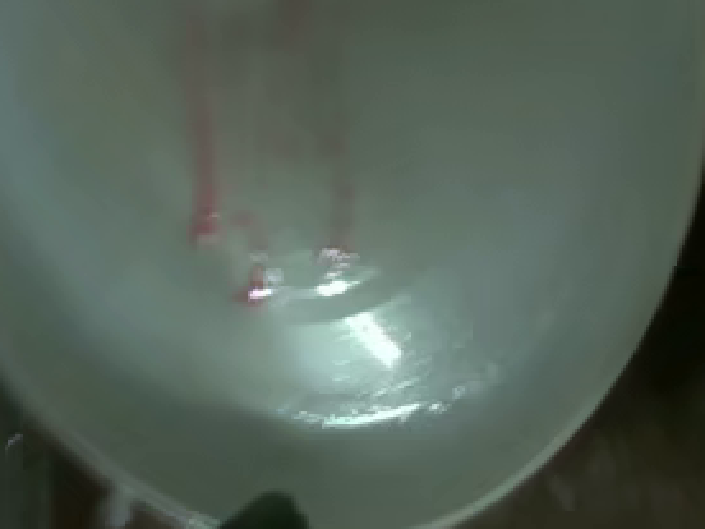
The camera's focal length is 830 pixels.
Tell me how far into the scene the red-streaked plate at pixel (261, 80) sits, measured from the camera.
a) 17.8 cm
b) 150.0 cm
c) 73.8 cm
d) 36.3 cm
-> a)
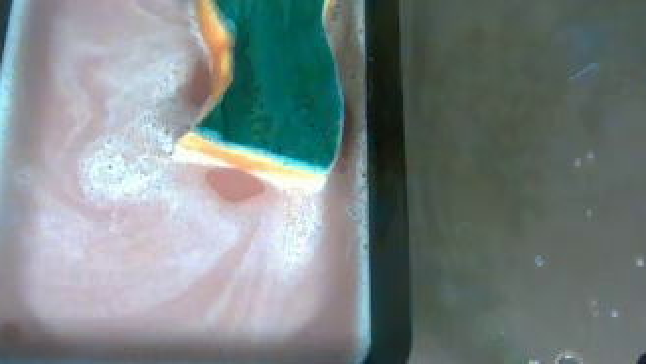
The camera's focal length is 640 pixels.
Tell me how far into the scene the sponge at pixel (271, 52) sits, measured from the camera.
a) 28.9 cm
b) 9.3 cm
c) 16.4 cm
-> a)
